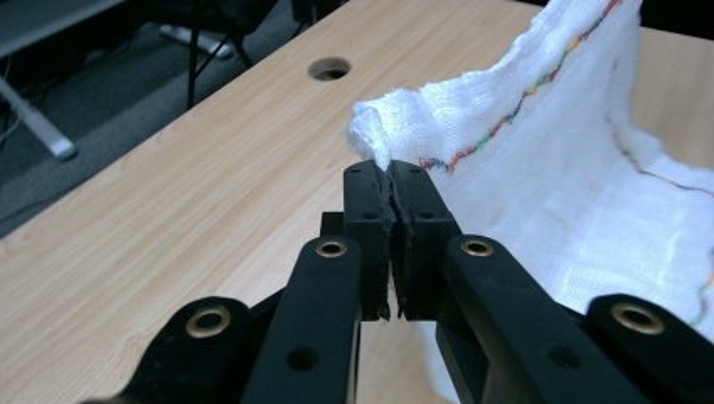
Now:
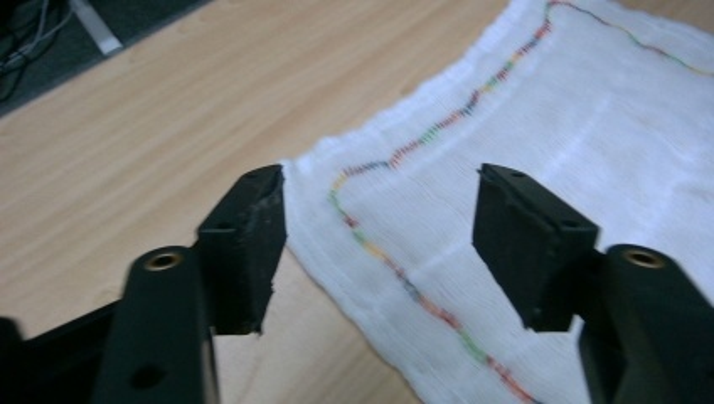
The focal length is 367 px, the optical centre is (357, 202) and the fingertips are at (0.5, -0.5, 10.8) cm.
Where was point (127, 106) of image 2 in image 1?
[125, 203]
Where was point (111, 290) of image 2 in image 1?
[136, 335]
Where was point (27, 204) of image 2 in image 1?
[57, 286]
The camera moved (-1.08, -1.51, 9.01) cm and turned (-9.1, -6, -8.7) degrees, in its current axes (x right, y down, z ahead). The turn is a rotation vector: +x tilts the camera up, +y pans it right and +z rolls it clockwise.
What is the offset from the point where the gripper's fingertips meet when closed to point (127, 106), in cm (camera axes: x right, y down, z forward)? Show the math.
Match in image 1: (125, 203)
Lens distortion: small
Corrected for the turn = (125, 203) rotated by (9.1, 6, 8.7) degrees = (178, 115)
Parallax in x = 178 − 127 = 51 px
Pixels from centre = 178 − 357 = -179 px
Depth = (focal length × move right − pixels from centre × move ahead) / parallax = (367 × (-1.08) − (-179) × 9.01) / 51 = (-396.36 − (-1612.79)) / 51 = 1216.43 / 51 = 23.9 cm
Right of the camera = (x − centre x) × depth / focal length = (127 − 357) × 23.9 / 367 = -15.0 cm
Down from the camera = (y − centre y) × depth / focal length = (106 − 202) × 23.9 / 367 = -6.3 cm
Offset = (right, down, depth) − fingertips = (-15.0, -6.3, 23.9) − (0.5, -0.5, 10.8) = (-15.5, -5.8, 13.1) cm
Is that point where the fingertips would close? no
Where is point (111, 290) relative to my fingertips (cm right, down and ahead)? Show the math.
Match in image 1: (136, 335)
Lens distortion: small
Corrected for the turn = (136, 335) rotated by (9.1, 6, 8.7) degrees = (180, 238)
Parallax in x = 180 − 111 = 69 px
Pixels from centre = 180 − 357 = -177 px
Depth = (focal length × move right − pixels from centre × move ahead) / parallax = (367 × (-1.08) − (-177) × 9.01) / 69 = (-396.36 − (-1594.77)) / 69 = 1198.41 / 69 = 17.4 cm
Right of the camera = (x − centre x) × depth / focal length = (111 − 357) × 17.4 / 367 = -11.7 cm
Down from the camera = (y − centre y) × depth / focal length = (290 − 202) × 17.4 / 367 = 4.2 cm
Offset = (right, down, depth) − fingertips = (-11.7, 4.2, 17.4) − (0.5, -0.5, 10.8) = (-12.2, 4.7, 6.6) cm
Is that point where the fingertips would close? no
